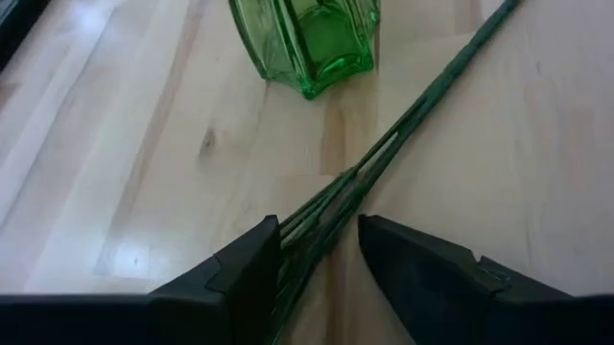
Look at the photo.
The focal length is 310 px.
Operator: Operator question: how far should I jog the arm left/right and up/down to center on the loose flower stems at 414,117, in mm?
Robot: Right: 31 millimeters and up: 35 millimeters
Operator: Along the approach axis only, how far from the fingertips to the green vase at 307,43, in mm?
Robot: 42 millimeters
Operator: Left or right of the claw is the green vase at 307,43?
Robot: Left
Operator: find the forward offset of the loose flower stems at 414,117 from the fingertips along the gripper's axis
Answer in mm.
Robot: 25 millimeters
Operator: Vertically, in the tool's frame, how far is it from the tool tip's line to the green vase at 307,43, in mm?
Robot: Up: 63 millimeters
